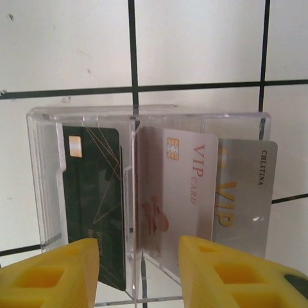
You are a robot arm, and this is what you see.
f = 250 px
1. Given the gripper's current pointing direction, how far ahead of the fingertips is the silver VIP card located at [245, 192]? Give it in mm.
The silver VIP card located at [245, 192]: 42 mm.
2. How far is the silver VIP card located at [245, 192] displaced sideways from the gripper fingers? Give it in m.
0.057 m to the right, more or less.
